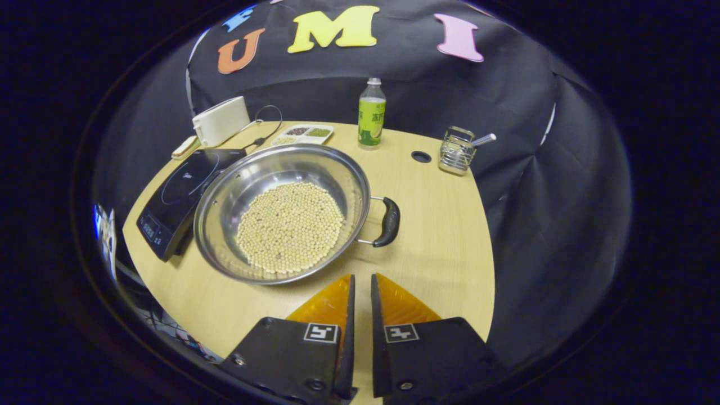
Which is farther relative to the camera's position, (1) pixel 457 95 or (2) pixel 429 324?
(1) pixel 457 95

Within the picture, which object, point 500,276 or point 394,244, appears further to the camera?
point 500,276

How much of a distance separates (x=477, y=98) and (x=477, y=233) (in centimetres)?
54.4

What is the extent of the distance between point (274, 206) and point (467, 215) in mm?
365

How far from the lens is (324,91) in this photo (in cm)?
55.0

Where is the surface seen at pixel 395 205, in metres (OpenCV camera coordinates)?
(0.043, -0.002, 0.220)

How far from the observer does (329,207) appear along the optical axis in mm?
303

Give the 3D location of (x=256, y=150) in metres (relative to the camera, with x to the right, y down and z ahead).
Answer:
(-0.307, -0.188, 0.440)

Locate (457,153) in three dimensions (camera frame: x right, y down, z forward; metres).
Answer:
(0.222, -0.141, 0.358)

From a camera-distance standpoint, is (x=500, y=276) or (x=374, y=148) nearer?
(x=374, y=148)

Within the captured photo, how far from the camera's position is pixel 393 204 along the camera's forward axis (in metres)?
0.22

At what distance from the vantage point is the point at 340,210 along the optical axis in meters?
0.30

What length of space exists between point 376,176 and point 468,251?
25.0 cm

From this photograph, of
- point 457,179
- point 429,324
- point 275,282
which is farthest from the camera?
point 457,179

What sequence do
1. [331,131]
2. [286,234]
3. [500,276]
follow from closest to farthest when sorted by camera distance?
[286,234]
[331,131]
[500,276]

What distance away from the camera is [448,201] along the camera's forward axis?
334 millimetres

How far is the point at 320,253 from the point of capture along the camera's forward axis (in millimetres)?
243

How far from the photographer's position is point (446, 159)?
38.1cm

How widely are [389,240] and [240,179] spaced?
29.5 centimetres

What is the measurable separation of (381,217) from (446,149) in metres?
0.25

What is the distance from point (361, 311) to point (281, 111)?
2.752 feet

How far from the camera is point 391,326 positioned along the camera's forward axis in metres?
0.07

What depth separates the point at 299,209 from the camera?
29.7 cm
